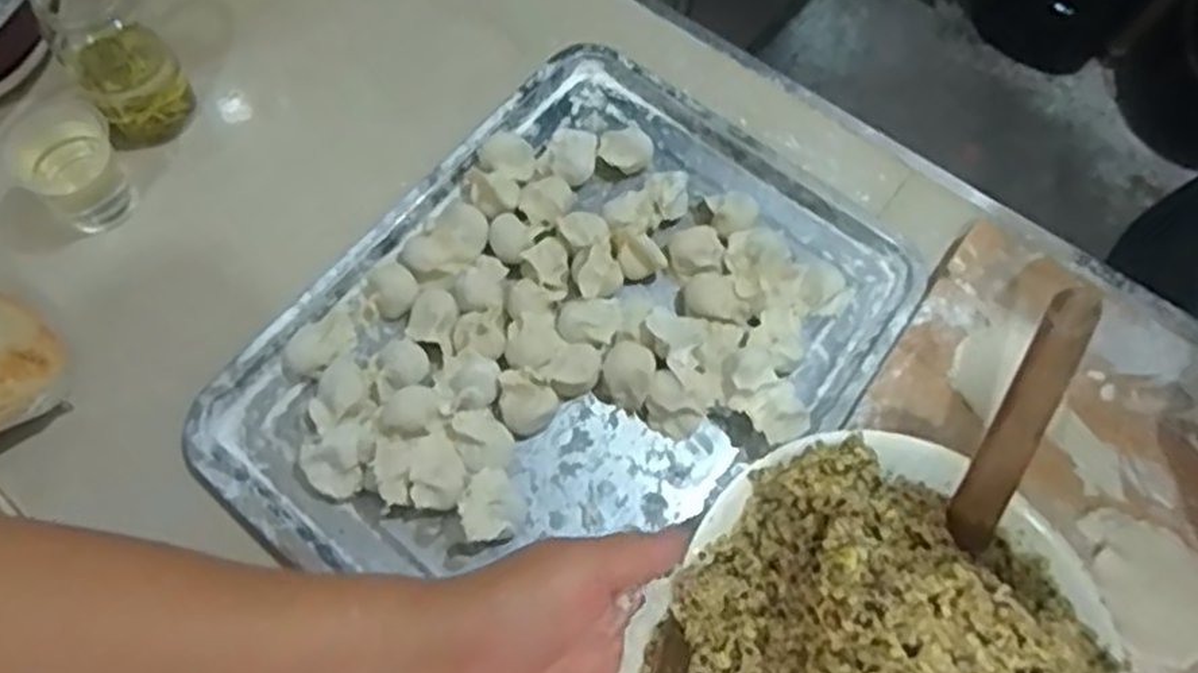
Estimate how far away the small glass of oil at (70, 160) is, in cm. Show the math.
Edges: (40, 110), (100, 232)
True size ≈ 9.7 cm
Size in pixels = sqrt((100 - 40)^2 + (232 - 110)^2) = 136 px
Focal length ≈ 850 px
Distance from the camera = focal length * true size / size in pixels = 850 * 9.7 / 136 = 60.6 cm
